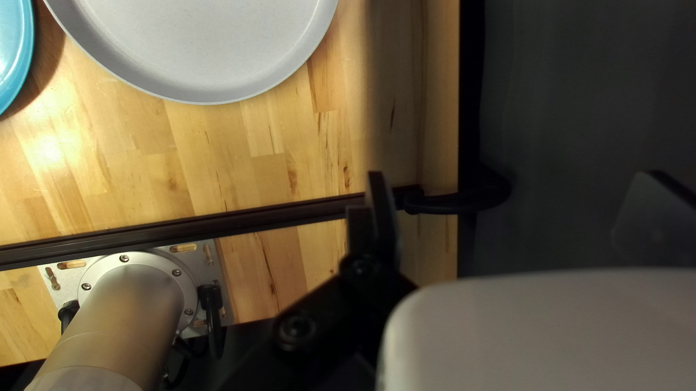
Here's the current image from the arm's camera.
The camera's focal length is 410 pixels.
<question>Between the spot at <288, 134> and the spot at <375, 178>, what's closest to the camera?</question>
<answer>The spot at <375, 178></answer>
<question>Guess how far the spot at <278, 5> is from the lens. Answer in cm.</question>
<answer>~36.9 centimeters</answer>
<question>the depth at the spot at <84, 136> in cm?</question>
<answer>~38.9 centimeters</answer>
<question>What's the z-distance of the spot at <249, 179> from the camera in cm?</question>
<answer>~43.2 centimeters</answer>
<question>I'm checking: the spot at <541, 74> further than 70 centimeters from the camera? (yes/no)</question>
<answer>No</answer>
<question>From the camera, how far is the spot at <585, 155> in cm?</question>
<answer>~38.4 centimeters</answer>
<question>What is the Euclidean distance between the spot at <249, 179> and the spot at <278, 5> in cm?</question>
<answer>~17.2 centimeters</answer>
